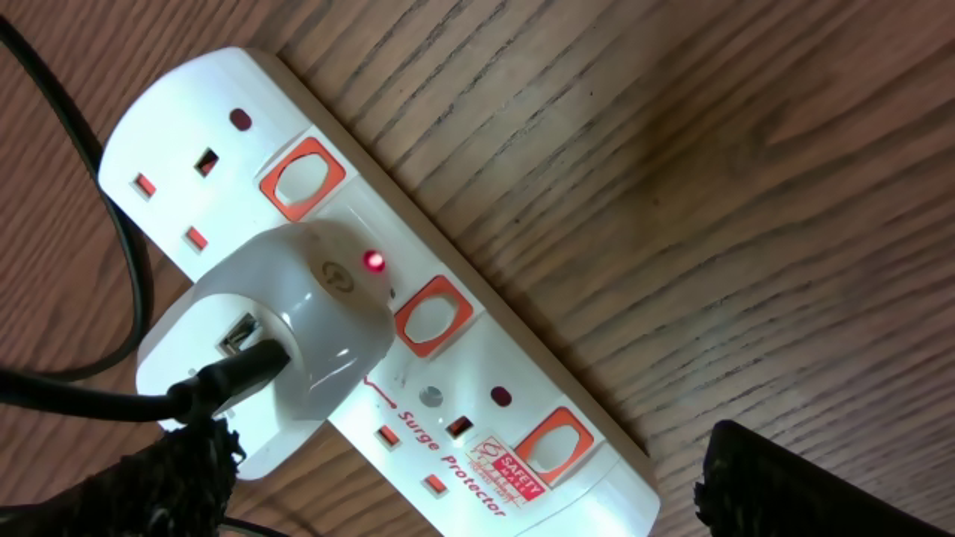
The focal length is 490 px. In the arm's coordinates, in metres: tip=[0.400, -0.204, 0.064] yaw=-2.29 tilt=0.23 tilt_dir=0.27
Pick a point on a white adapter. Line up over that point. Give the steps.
White adapter: pixel (306, 322)
Where the gripper would land: (508, 331)
Error right in the image ~ -0.041 m
Error up in the image ~ 0.016 m
Image right, in the arm's axes = (cos(yaw), sin(yaw)) = (cos(-2.29), sin(-2.29)) = (-0.659, -0.752)
Image up, in the arm's axes = (-sin(yaw), cos(yaw)) = (0.752, -0.659)
Move = error right * image right + error up * image up = -0.041 * (-0.659, -0.752) + 0.016 * (0.752, -0.659) = (0.039, 0.020) m
New position = tip + move = (0.400, -0.204) + (0.039, 0.020) = (0.439, -0.184) m
Length of the move = sqrt(0.039**2 + 0.020**2) = 0.044 m
Already lined up (within 0.02 m)? 0.044 >= 0.02, so no
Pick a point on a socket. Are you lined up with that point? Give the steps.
Socket: pixel (446, 255)
Where the gripper would land: (508, 331)
Error right in the image ~ -0.020 m
Error up in the image ~ 0.021 m
Image right, in the arm's axes = (cos(yaw), sin(yaw)) = (cos(-2.29), sin(-2.29)) = (-0.659, -0.752)
Image up, in the arm's axes = (-sin(yaw), cos(yaw)) = (0.752, -0.659)
Move = error right * image right + error up * image up = -0.020 * (-0.659, -0.752) + 0.021 * (0.752, -0.659) = (0.029, 0.001) m
New position = tip + move = (0.400, -0.204) + (0.029, 0.001) = (0.429, -0.203) m
Length of the move = sqrt(0.029**2 + 0.001**2) = 0.029 m
Lined up (within 0.02 m)? 0.029 >= 0.02, so no
